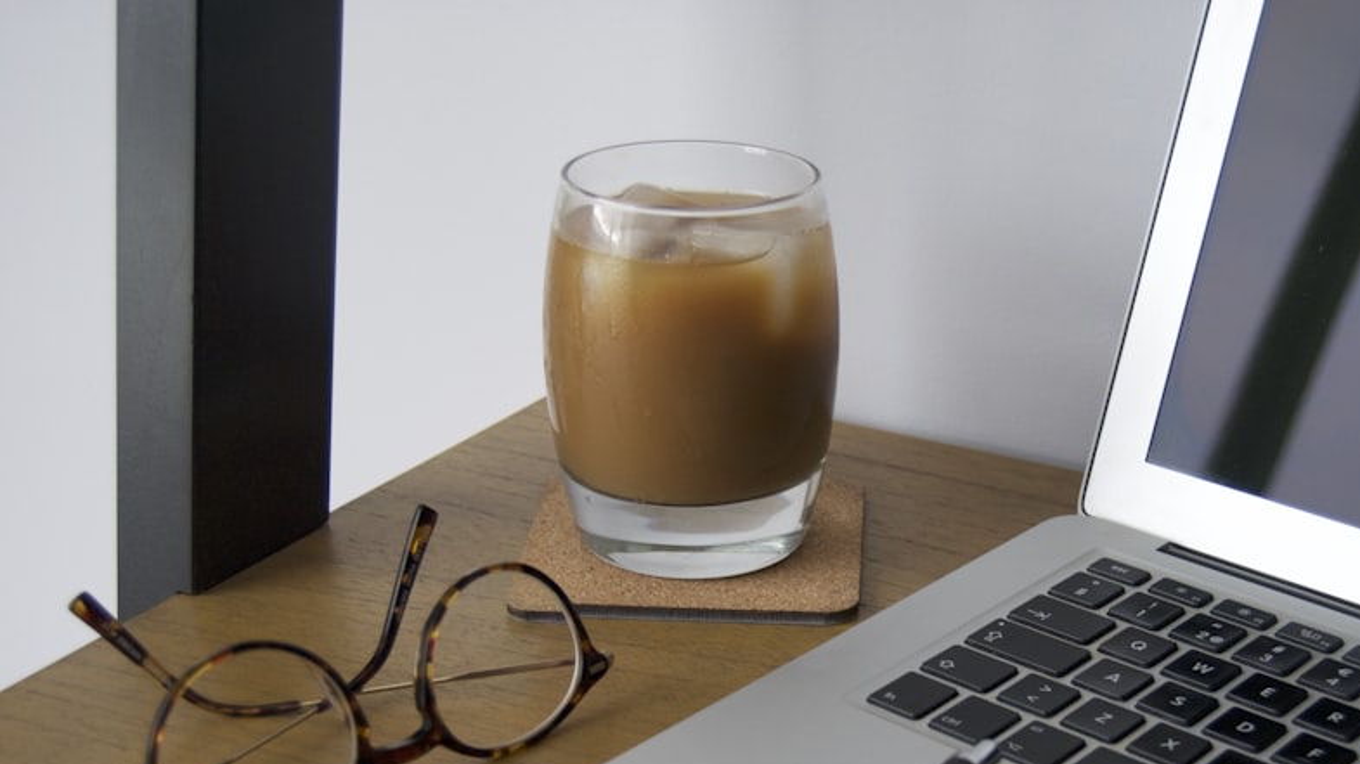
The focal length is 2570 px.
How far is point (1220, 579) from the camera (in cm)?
67.4
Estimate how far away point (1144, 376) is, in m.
0.68
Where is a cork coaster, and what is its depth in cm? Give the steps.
Position in the image: (714, 600)
Edge pixels: (527, 562), (860, 569)
Apparent size = sqrt((860 - 527)^2 + (569 - 562)^2) = 333 px
Real size: about 8.8 cm
Distance = focal length * real size / apparent size = 2570 * 8.8 / 333 = 67.9 cm
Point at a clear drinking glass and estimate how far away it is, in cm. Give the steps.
Position in the image: (692, 352)
Edge pixels: (688, 141), (695, 577)
Apparent size = sqrt((695 - 688)^2 + (577 - 141)^2) = 436 px
Real size: about 11.2 cm
Distance = focal length * real size / apparent size = 2570 * 11.2 / 436 = 66.0 cm
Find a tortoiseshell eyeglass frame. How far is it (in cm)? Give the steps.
Position in the image: (366, 749)
Edge pixels: (153, 744), (584, 634)
Apparent size = sqrt((584 - 153)^2 + (744 - 634)^2) = 445 px
Real size: about 10.3 cm
Distance = focal length * real size / apparent size = 2570 * 10.3 / 445 = 59.5 cm
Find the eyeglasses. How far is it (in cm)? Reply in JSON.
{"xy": [316, 719], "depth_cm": 61.5}
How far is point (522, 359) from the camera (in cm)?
89.3
